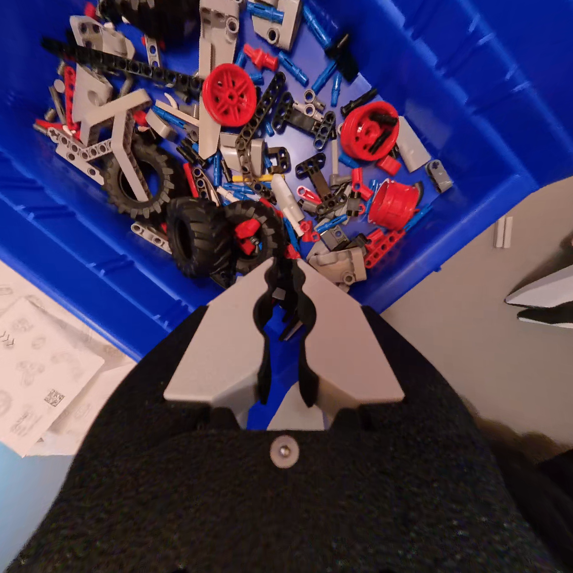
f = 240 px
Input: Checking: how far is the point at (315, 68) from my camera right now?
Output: 16.0 cm
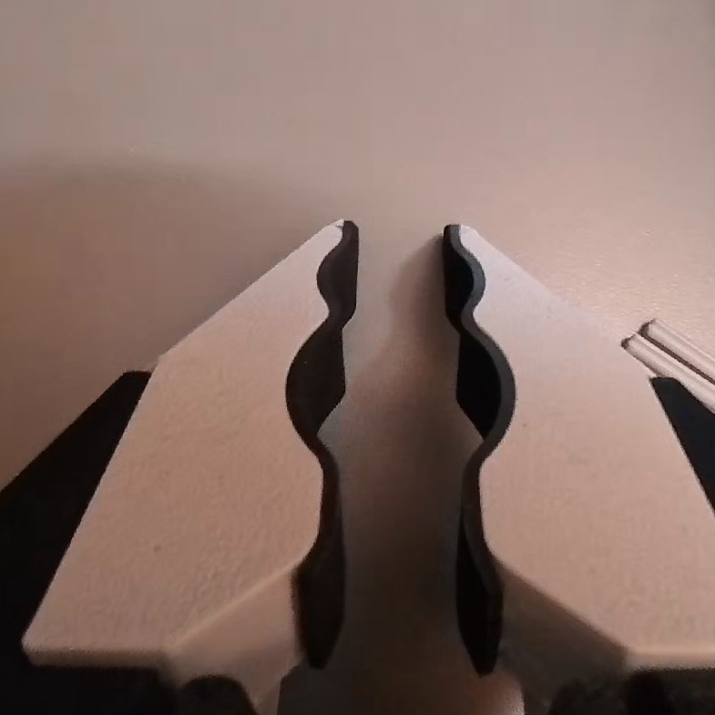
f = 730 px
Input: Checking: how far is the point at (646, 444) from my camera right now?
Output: 8.3 cm
